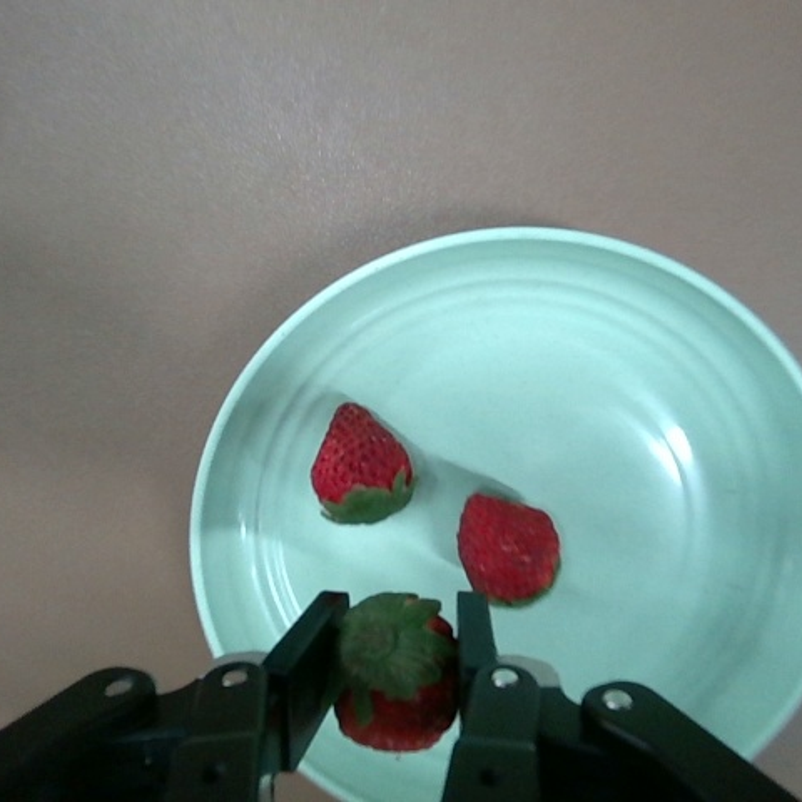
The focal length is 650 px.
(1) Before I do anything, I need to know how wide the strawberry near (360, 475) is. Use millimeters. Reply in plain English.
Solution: To fit around the strawberry near (360, 475), the fingers should spread 30 mm.
